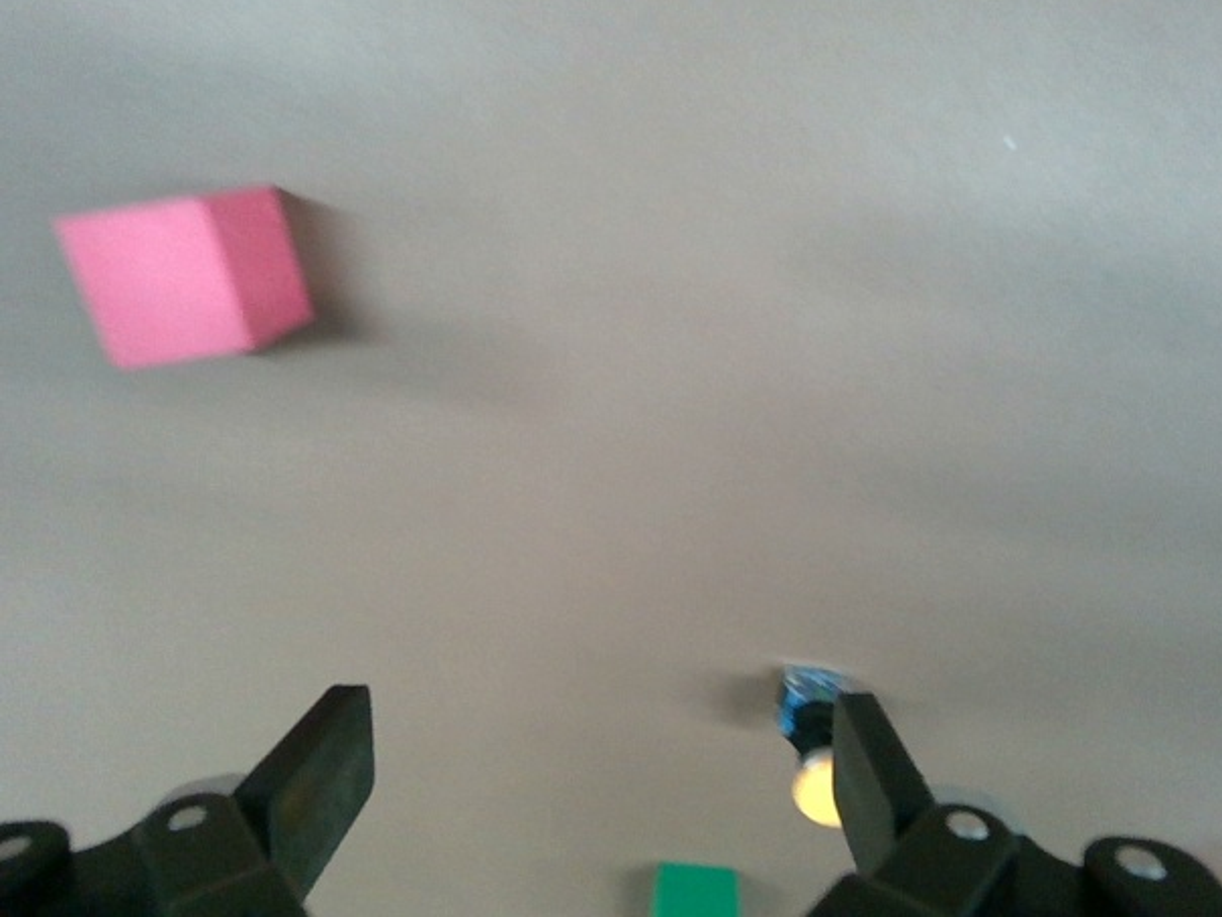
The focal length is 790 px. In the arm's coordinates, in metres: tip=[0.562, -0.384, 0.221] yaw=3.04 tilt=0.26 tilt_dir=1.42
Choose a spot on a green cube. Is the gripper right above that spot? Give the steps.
Green cube: at (709, 885)
Where the gripper would land: (637, 407)
Error right in the image ~ 0.035 m
Error up in the image ~ -0.309 m
Image right, in the arm's axes = (cos(yaw), sin(yaw)) = (cos(3.04), sin(3.04)) = (-0.995, 0.101)
Image up, in the arm's axes = (-sin(yaw), cos(yaw)) = (-0.101, -0.995)
Move = error right * image right + error up * image up = 0.035 * (-0.995, 0.101) + (-0.309) * (-0.101, -0.995) = (-0.004, 0.311) m
New position = tip + move = (0.562, -0.384) + (-0.004, 0.311) = (0.558, -0.073) m
Distance to move = sqrt((-0.004)**2 + 0.311**2) = 0.311 m
Lined up (within 0.02 m)? 0.311 >= 0.02, so no
